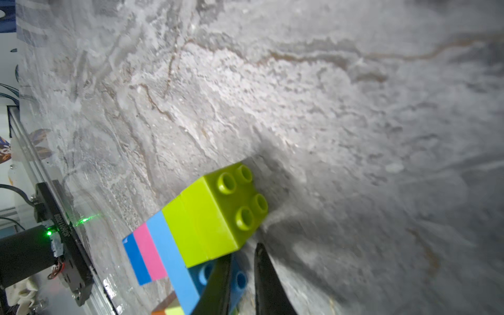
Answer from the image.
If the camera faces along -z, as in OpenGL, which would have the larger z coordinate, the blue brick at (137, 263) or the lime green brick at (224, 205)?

The lime green brick

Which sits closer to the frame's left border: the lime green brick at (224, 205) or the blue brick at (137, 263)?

The blue brick

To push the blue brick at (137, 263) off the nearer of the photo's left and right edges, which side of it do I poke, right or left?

Right

